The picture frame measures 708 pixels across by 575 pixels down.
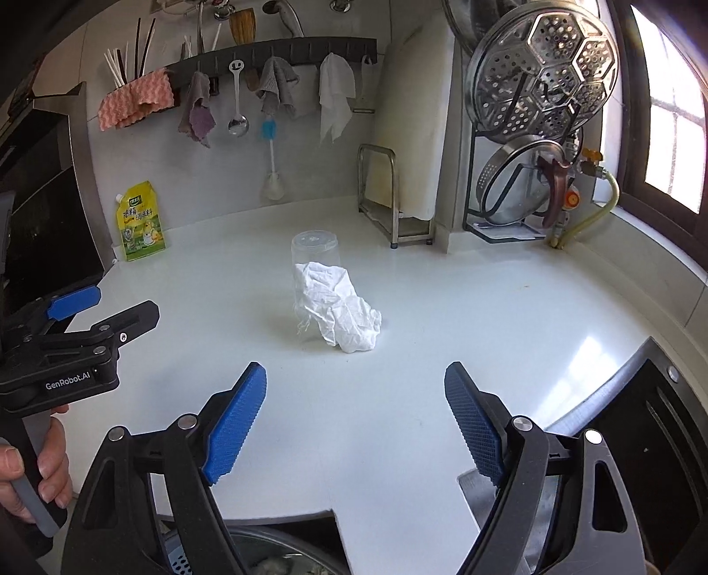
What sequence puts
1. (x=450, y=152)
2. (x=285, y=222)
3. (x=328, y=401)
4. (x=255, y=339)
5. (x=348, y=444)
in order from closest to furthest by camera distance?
(x=348, y=444) → (x=328, y=401) → (x=255, y=339) → (x=450, y=152) → (x=285, y=222)

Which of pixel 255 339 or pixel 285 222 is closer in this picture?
pixel 255 339

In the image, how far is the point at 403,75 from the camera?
348 millimetres

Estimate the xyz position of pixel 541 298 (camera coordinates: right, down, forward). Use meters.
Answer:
(0.284, -0.005, 0.346)

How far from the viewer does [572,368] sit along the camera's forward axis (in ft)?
0.78

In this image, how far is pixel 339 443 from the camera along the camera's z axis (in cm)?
19.8

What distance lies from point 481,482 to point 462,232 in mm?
389

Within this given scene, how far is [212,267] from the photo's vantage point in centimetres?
44.0

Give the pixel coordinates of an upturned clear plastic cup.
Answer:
(315, 251)

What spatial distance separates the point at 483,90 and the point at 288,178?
0.45 metres

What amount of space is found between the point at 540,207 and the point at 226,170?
0.65 meters

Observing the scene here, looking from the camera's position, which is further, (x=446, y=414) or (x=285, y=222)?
(x=285, y=222)

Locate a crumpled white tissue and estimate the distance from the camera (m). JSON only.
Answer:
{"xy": [338, 312], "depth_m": 0.267}

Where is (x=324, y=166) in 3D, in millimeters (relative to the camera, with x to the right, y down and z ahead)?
(-70, -307, 562)

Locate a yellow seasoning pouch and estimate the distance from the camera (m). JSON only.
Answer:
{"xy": [140, 220], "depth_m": 0.481}

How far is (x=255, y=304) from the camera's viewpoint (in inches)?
13.68

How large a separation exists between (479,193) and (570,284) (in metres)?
0.24

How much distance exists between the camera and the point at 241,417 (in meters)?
0.09

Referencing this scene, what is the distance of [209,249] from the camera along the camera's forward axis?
1.671ft

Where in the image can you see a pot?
(265, 552)

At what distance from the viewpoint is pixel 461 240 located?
1.458 ft

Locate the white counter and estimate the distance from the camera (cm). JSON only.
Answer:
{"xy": [442, 309], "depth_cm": 33.2}
